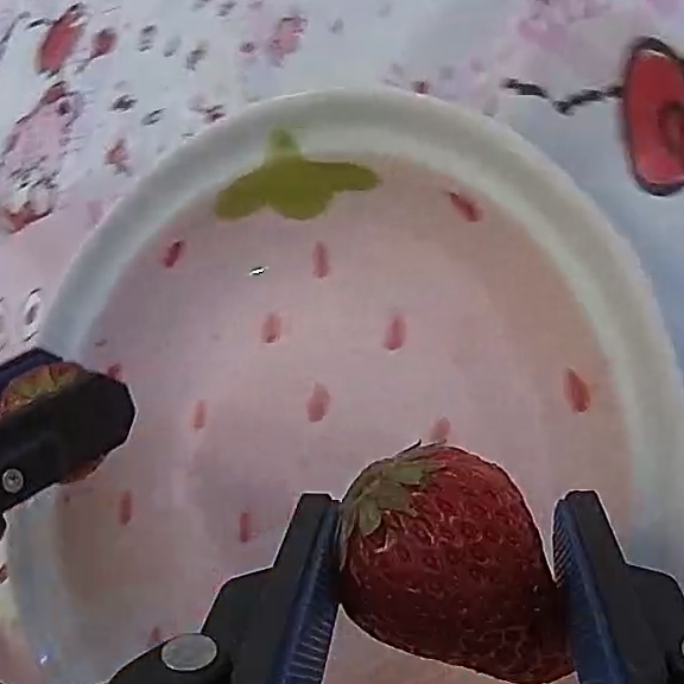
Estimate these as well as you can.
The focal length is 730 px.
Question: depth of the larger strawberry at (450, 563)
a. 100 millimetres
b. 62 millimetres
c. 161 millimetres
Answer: a

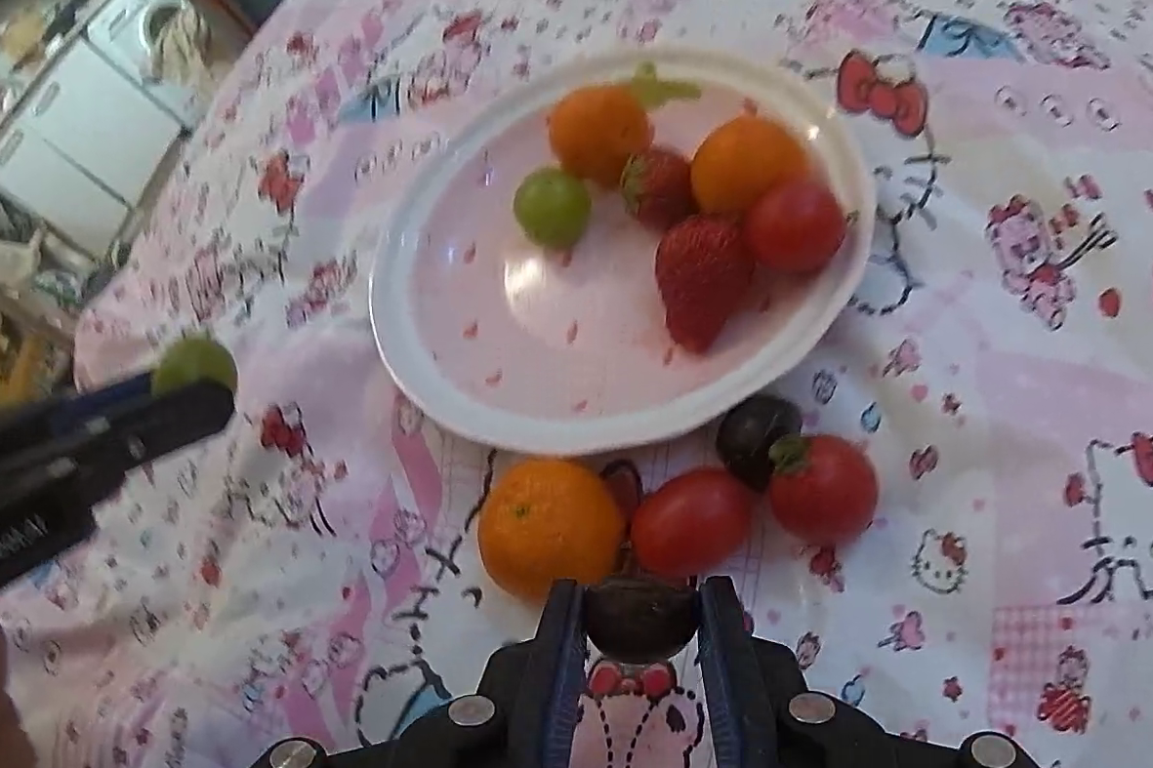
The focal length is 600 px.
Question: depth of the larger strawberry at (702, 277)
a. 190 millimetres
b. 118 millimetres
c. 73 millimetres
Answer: a

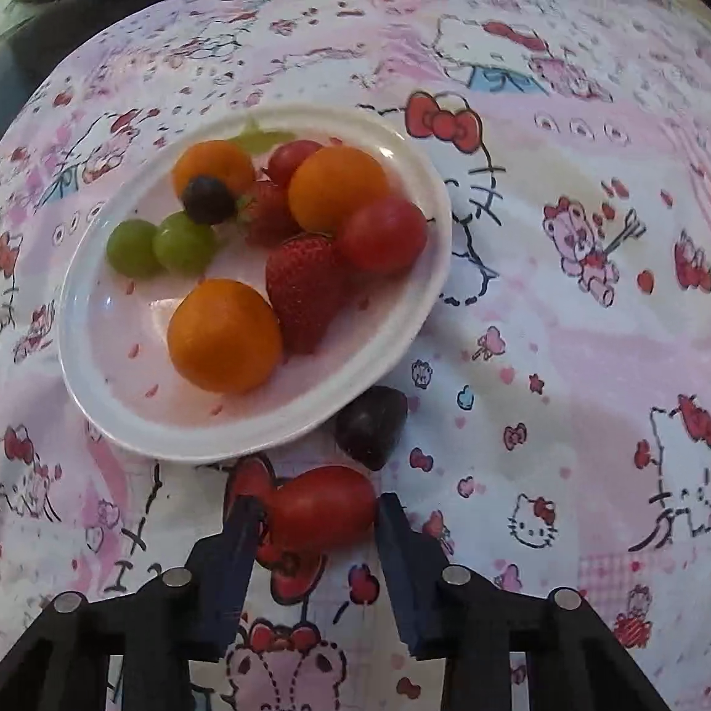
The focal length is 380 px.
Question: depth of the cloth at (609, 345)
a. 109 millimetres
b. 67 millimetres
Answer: a

